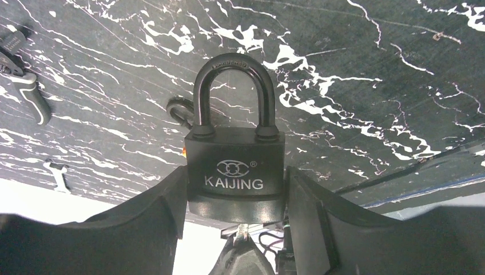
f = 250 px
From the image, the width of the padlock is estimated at 5.2 cm.
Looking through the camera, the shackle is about 11.0 cm away.
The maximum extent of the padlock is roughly 8.7 cm.
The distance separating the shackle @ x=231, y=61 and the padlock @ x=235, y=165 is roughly 5.2 cm.
